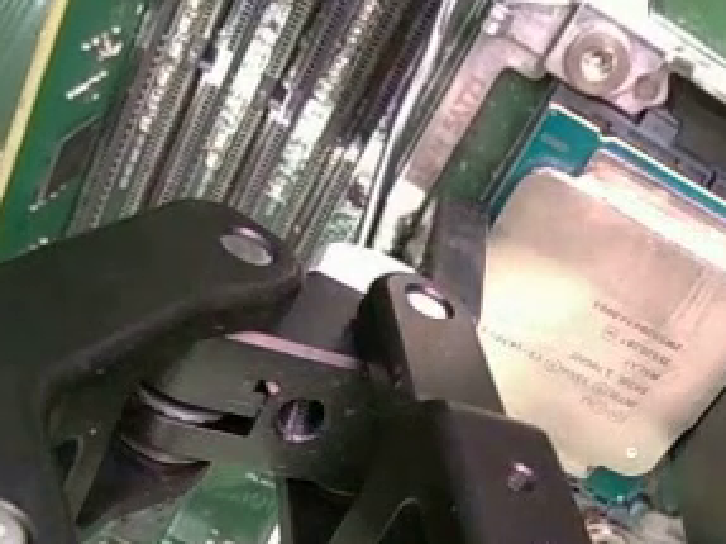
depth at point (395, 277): 0.114 meters
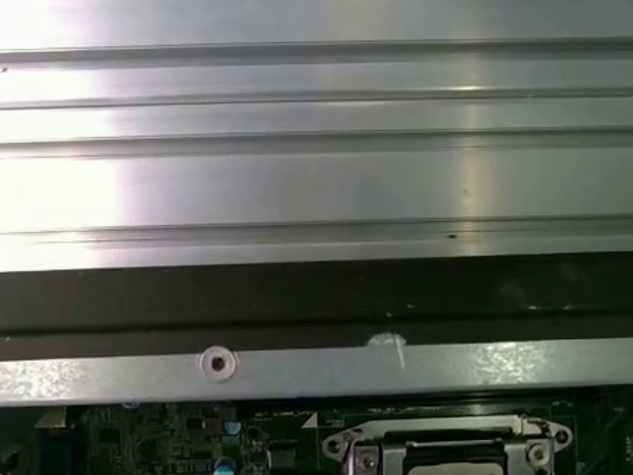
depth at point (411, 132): 0.256 meters
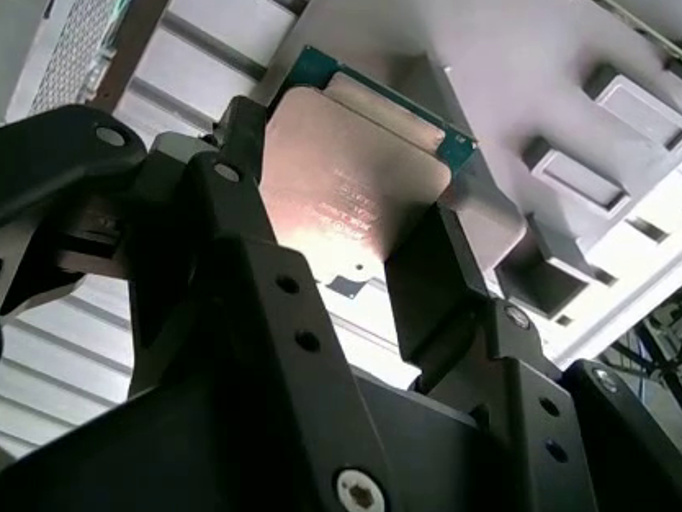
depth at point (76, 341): 0.434 meters
